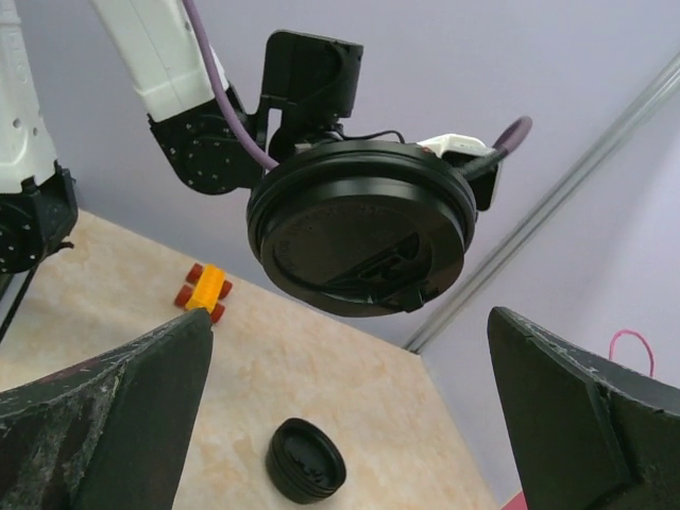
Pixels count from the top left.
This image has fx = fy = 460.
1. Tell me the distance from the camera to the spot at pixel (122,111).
25.5 inches
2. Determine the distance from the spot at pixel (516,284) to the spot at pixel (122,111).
29.3 inches
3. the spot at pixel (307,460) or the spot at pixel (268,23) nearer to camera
the spot at pixel (307,460)
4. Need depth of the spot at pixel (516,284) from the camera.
35.4 inches
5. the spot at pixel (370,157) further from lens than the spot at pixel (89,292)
nope
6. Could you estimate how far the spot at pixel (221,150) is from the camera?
13.1 inches
